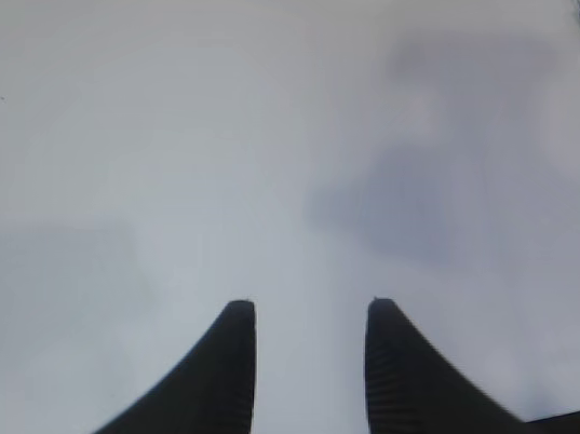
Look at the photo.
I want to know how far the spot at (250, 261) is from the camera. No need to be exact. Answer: Somewhere near 12 inches.
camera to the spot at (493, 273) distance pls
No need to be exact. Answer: I'd say 12 inches.
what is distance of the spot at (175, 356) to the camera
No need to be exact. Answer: 12 inches from the camera.
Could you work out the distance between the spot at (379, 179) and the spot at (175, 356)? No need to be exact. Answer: Close to 6 inches.
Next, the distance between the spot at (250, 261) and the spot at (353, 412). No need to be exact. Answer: Looks like 4 inches.
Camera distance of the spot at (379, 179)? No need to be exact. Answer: About 13 inches from the camera.
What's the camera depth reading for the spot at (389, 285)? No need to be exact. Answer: 12 inches or so.
